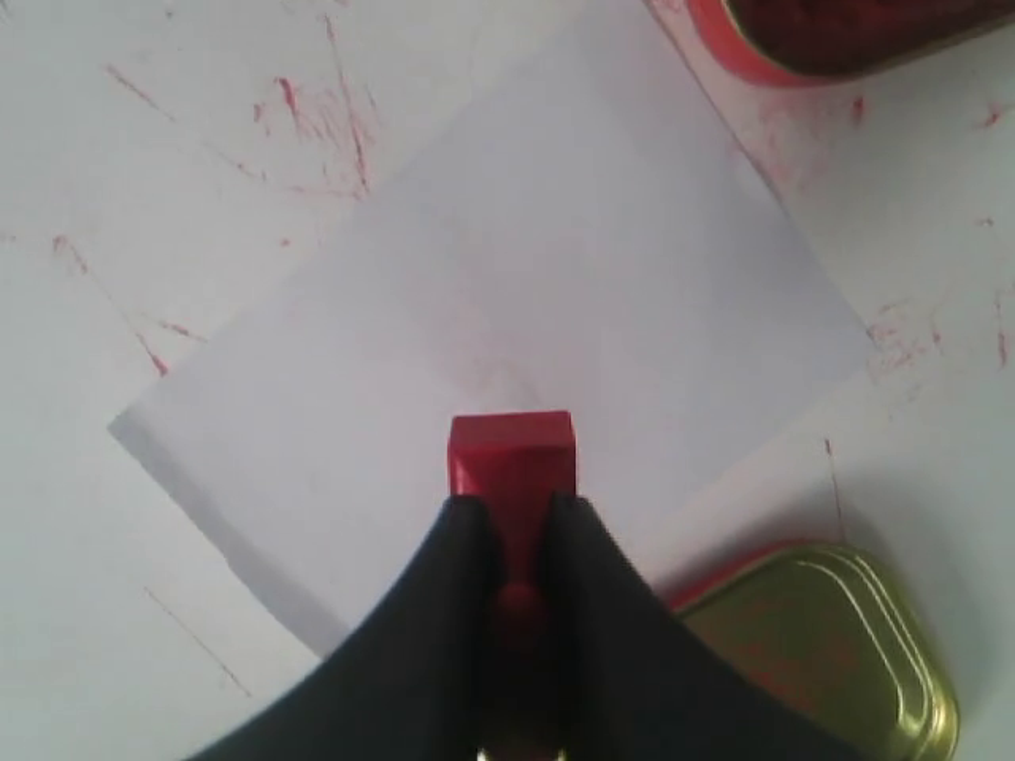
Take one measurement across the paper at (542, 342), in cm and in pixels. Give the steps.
Real span: about 15.7 cm
Opposite edges: (257, 591), (748, 163)
Span in the image = sqrt((748 - 257)^2 + (591 - 163)^2) = 651 px
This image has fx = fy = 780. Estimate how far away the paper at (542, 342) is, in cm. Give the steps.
Distance from the camera = focal length * real span / span in the image = 780 * 15.7 / 651 = 18.8 cm
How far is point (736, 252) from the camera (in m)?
0.188
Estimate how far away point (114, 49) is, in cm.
16.9
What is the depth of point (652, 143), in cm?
18.2
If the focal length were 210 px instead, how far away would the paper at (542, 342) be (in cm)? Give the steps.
Distance from the camera = focal length * real span / span in the image = 210 * 15.7 / 651 = 5.1 cm
